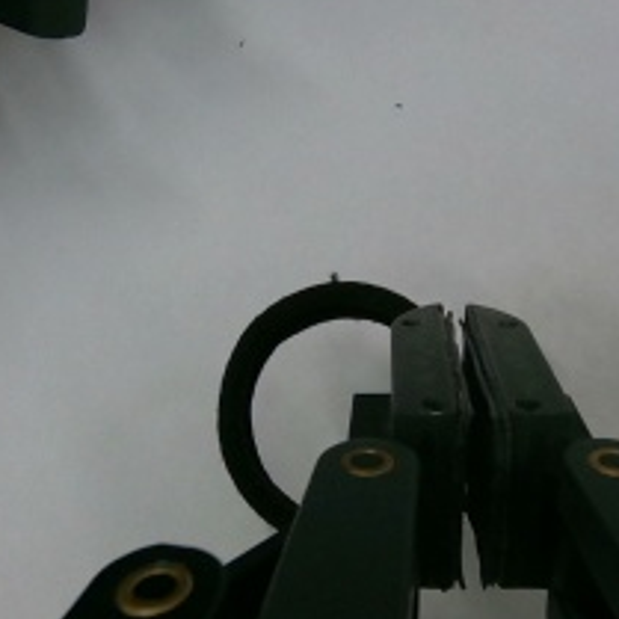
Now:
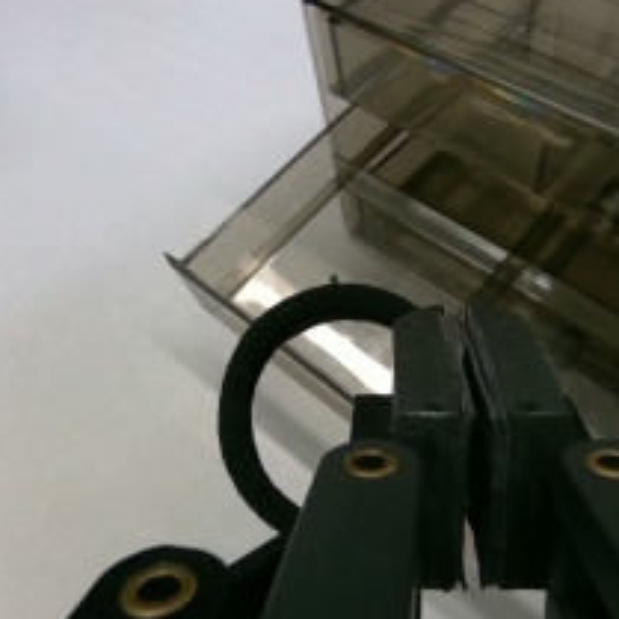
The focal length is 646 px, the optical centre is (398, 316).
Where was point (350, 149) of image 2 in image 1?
out of view
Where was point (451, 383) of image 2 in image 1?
on the gripper
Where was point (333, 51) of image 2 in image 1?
out of view
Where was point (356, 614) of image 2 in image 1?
on the gripper
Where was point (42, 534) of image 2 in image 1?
out of view
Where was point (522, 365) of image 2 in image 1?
on the gripper
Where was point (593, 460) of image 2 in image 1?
on the gripper
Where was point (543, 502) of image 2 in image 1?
on the gripper
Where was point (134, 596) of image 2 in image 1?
on the gripper
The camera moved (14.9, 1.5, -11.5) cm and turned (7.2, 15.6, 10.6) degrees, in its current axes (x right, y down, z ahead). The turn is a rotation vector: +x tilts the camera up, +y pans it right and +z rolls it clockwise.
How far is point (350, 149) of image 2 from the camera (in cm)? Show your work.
Match in image 1: out of view, so can't triangulate
Depth by eye: about 22.2 cm
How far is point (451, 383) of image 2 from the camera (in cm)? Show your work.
Match in image 1: it moves with the camera, so can't triangulate
Depth by eye: about 8.2 cm
